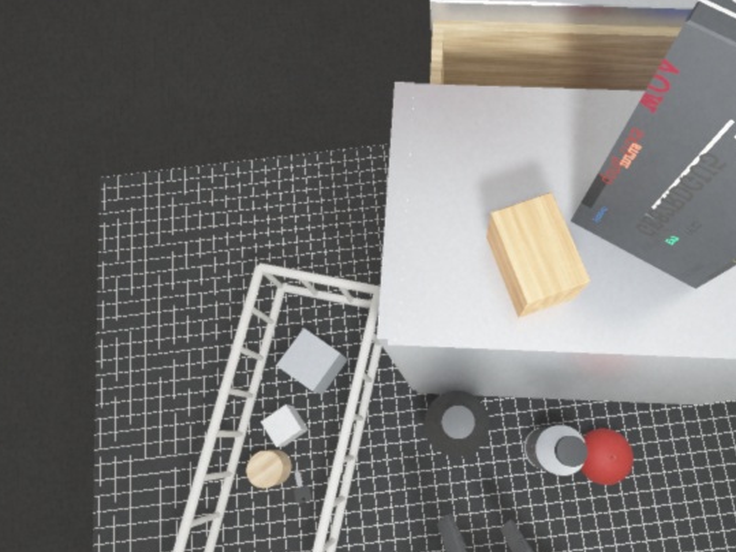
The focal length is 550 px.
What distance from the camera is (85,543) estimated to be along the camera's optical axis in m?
1.392

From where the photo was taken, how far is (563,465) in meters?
0.520

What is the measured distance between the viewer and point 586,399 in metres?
0.648

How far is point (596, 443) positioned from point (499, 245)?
0.396m

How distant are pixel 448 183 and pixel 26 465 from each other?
5.005 ft

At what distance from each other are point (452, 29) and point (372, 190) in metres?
0.360

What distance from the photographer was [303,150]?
1621 mm

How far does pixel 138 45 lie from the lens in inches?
70.61

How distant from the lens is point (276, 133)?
1.649 meters

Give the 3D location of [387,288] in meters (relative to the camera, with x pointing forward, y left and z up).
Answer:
(0.342, -0.013, -0.008)

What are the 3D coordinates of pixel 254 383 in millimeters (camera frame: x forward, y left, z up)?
(711, 141, -137)

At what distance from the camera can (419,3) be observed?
1.715m

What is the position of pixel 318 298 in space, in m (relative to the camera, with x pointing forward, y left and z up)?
(0.737, 0.062, -0.031)

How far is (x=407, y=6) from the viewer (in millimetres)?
1718

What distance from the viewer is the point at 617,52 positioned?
1.411 ft
